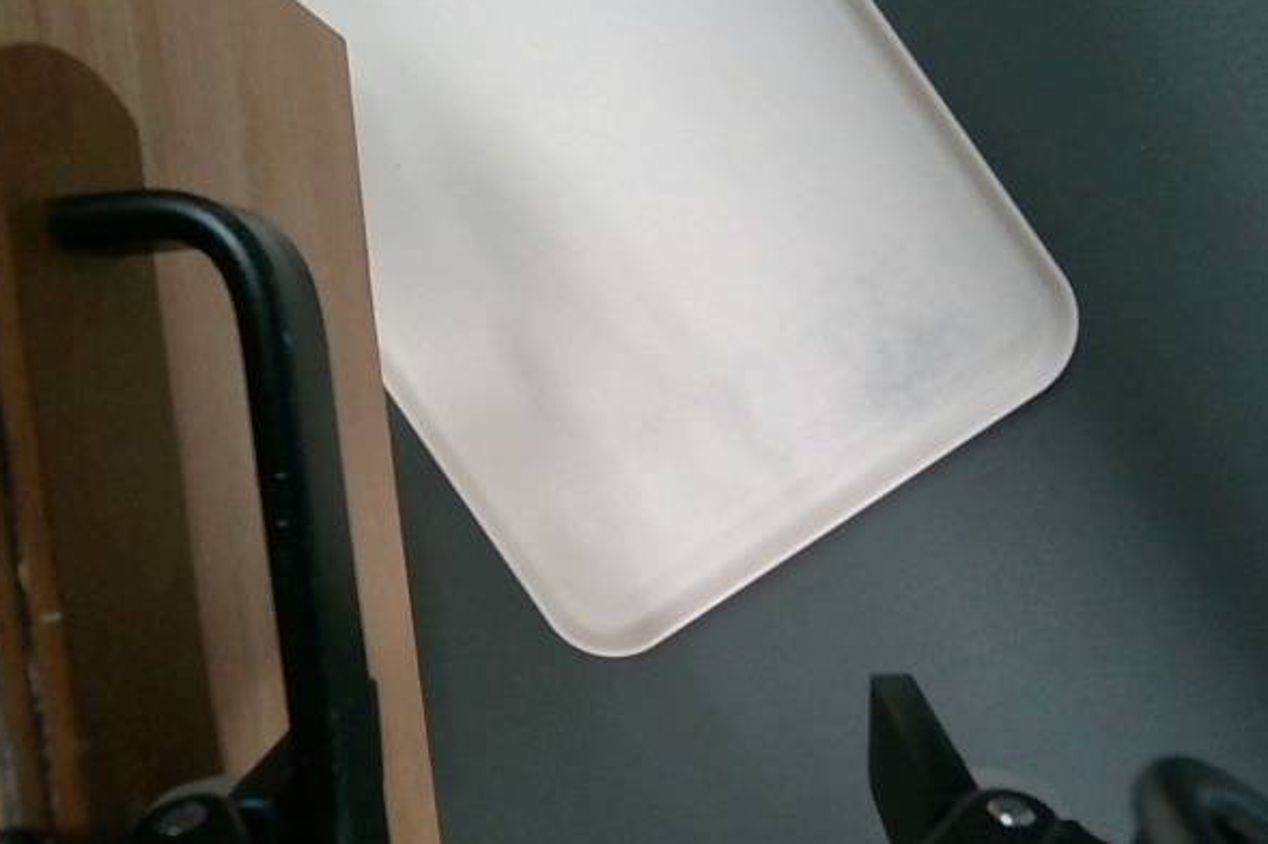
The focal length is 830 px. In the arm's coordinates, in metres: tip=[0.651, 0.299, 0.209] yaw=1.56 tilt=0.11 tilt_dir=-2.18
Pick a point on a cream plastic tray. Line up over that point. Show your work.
Cream plastic tray: pixel (709, 280)
Spot straight below the gripper: (695, 490)
Gap right in the picture: about 0.008 m
Gap up in the picture: about 0.093 m
Picture right, in the arm's axes = (cos(yaw), sin(yaw)) = (cos(1.56), sin(1.56)) = (0.011, 1.000)
Picture up, in the arm's axes = (-sin(yaw), cos(yaw)) = (-1.000, 0.011)
Move = gap right * picture right + gap up * picture up = 0.008 * (0.011, 1.000) + 0.093 * (-1.000, 0.011) = (-0.093, 0.009) m
Target = tip + move = (0.651, 0.299) + (-0.093, 0.009) = (0.558, 0.308) m
Distance to move = sqrt((-0.093)^2 + 0.009^2) = 0.093 m
Lined up before moving (within 0.02 m)? 0.093 >= 0.02, so no
